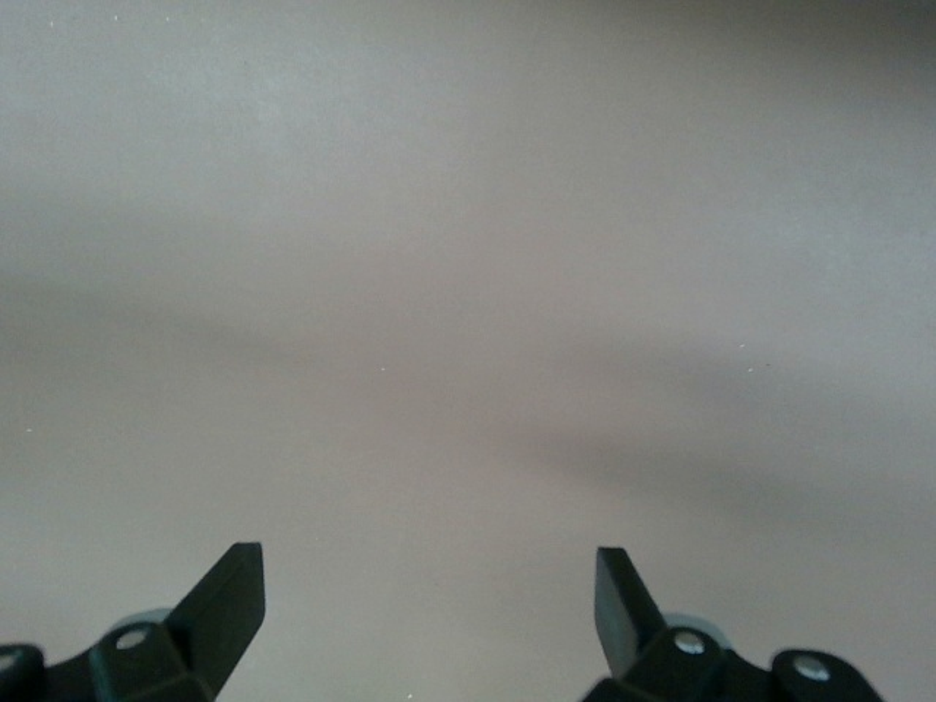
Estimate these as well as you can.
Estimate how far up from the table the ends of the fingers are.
The tips are 339 mm up.
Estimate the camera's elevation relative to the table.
It's 482 mm up.
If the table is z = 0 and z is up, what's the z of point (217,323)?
Its height is 0 mm.
